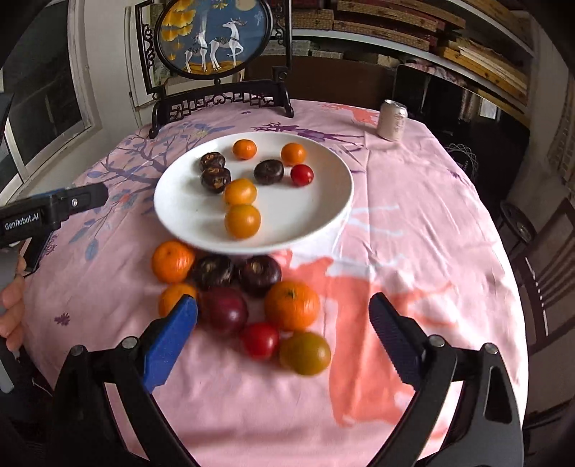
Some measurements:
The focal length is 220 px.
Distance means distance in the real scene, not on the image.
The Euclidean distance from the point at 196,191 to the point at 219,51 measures 0.429 metres.
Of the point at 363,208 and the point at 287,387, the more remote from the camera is the point at 363,208.
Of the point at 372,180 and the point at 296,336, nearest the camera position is the point at 296,336.
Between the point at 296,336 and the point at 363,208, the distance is 0.190 metres.
